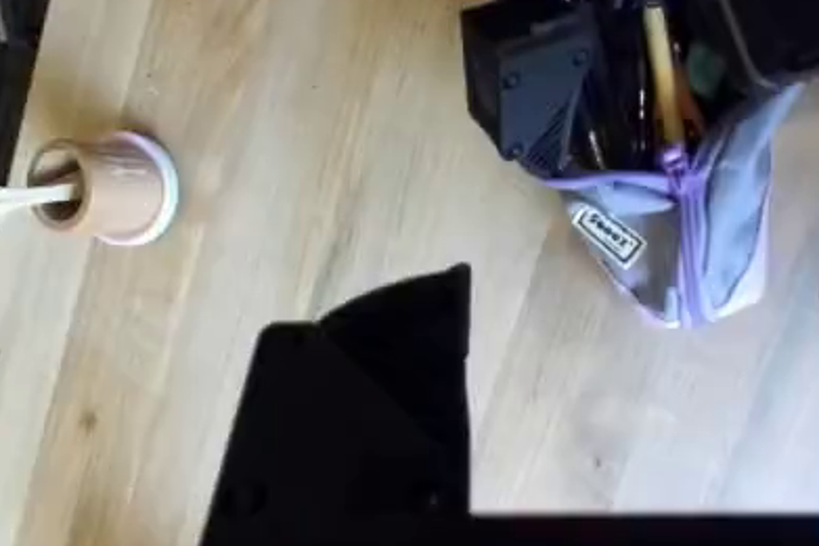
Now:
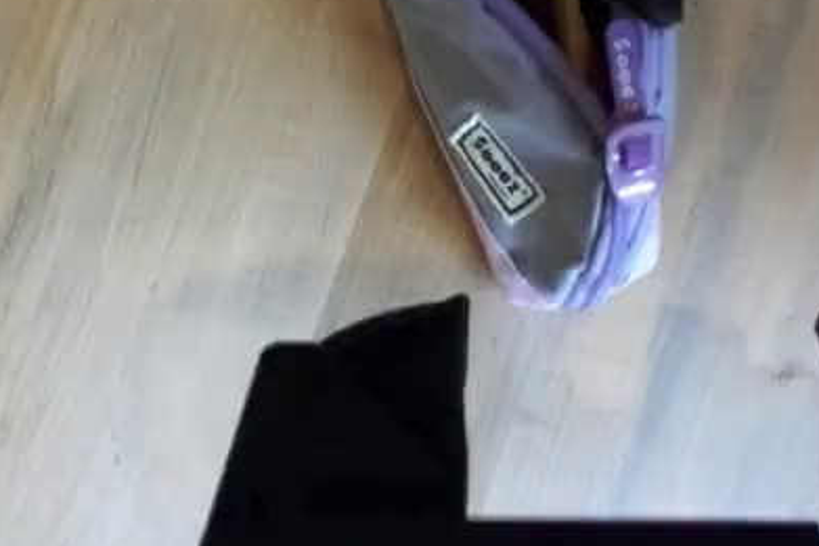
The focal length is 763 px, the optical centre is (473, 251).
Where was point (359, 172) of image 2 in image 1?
[538, 225]
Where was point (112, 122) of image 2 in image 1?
[382, 194]
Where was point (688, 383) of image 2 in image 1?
[792, 390]
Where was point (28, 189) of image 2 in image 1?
[337, 238]
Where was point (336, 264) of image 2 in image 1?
[523, 289]
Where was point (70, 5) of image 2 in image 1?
[356, 119]
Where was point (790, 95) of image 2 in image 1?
out of view
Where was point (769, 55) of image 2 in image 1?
out of view
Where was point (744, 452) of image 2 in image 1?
out of view
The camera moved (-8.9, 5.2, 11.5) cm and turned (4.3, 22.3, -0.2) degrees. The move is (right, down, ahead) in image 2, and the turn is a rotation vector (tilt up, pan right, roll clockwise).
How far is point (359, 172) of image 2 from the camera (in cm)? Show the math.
Same point in image 1: (538, 225)
Lens distortion: small
Corrected for the turn = (538, 225) rotated by (-4.3, -22.3, 0.2) degrees = (233, 283)
Parallax in x = 233 − 359 = -126 px
Pixels from centre = 233 − 473 = -240 px
Depth = (focal length × move right − pixels from centre × move ahead) / parallax = (763 × (-8.9) − (-240) × 11.5) / (-126) = (-6790.7 − (-2760)) / (-126) = -4030.7 / (-126) = 32.0 cm
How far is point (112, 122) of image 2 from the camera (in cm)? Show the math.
Same point in image 1: (382, 194)
Lens distortion: small
Corrected for the turn = (382, 194) rotated by (-4.3, -22.3, 0.2) degrees = (49, 247)
Parallax in y = 247 − 122 = 125 px
Pixels from centre = 247 − 251 = -4 px
Depth = (focal length × move down − pixels from centre × move ahead) / parallax = (763 × 5.2 − (-4) × 11.5) / 125 = (3967.6 − (-46)) / 125 = 4013.6 / 125 = 32.1 cm
